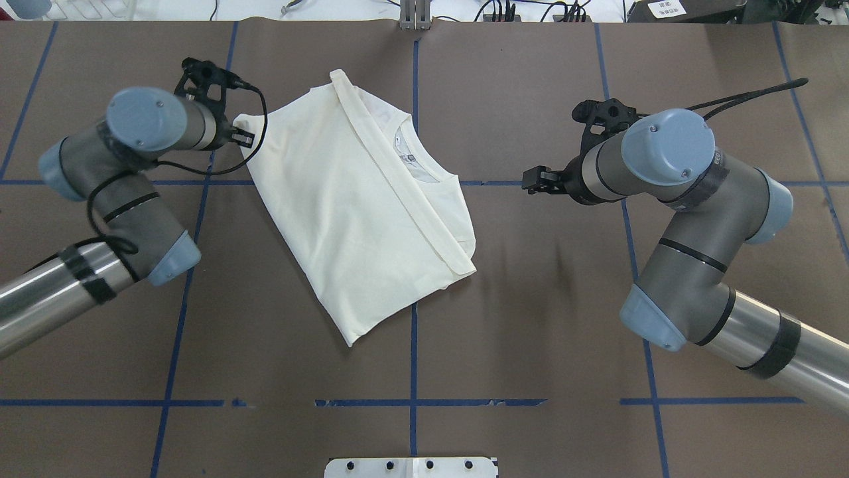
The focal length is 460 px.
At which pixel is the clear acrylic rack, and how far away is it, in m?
(67, 10), 1.160 m
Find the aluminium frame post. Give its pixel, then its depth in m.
(414, 14), 0.990 m
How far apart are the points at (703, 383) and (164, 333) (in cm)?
91.1
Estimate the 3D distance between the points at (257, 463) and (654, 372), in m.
0.662
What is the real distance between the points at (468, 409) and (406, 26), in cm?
79.5
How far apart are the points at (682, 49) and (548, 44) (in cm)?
29.7
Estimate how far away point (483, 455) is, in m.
0.718
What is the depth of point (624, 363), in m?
0.785
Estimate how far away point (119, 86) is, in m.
0.974
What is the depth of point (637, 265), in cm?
84.6
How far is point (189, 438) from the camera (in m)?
0.733
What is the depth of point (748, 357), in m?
0.493
